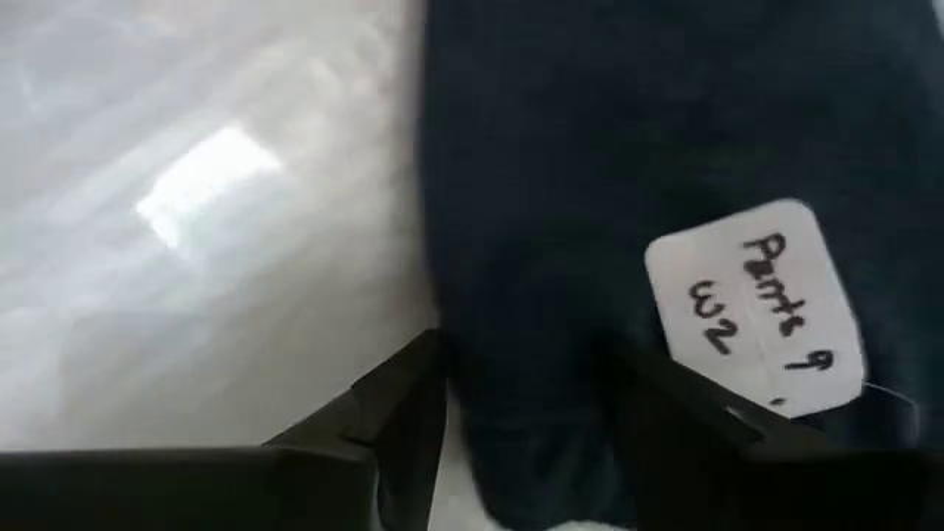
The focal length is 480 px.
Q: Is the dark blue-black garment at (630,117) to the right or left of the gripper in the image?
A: right
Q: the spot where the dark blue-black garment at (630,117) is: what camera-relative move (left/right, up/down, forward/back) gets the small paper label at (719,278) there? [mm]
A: 18 to the left, then 38 up, then 6 forward
